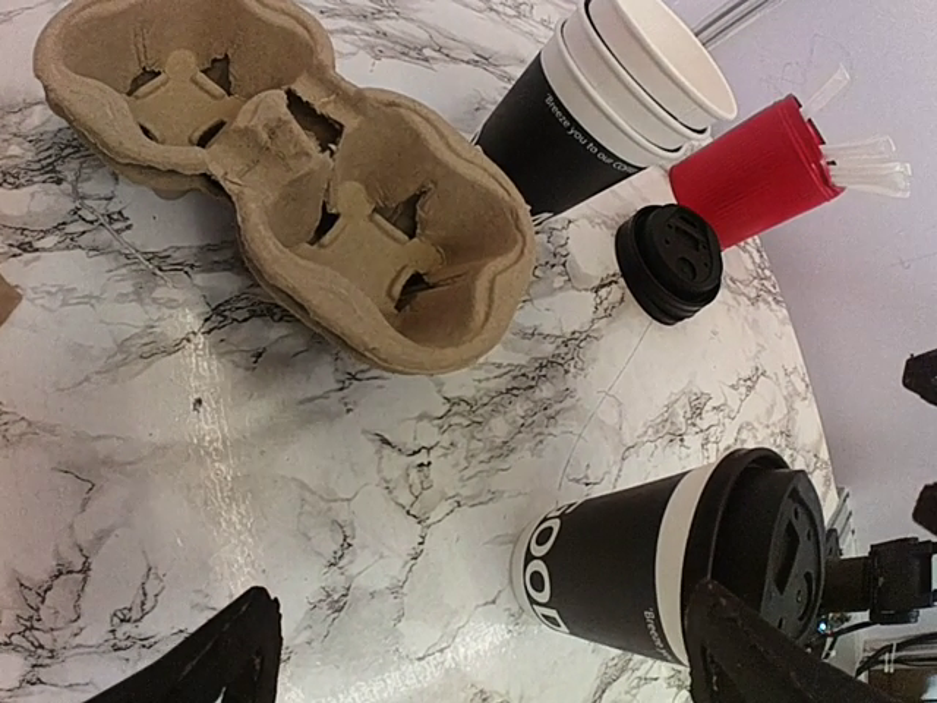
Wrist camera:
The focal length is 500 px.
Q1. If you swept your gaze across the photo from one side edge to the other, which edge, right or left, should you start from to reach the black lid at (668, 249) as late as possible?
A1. Left

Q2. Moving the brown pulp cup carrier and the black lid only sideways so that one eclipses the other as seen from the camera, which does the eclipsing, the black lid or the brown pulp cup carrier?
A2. The brown pulp cup carrier

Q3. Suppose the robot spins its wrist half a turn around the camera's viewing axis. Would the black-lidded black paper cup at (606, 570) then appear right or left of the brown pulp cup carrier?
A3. Left

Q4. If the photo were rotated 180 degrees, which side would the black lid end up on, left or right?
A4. Left

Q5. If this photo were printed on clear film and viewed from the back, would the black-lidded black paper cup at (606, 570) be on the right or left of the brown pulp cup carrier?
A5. Left

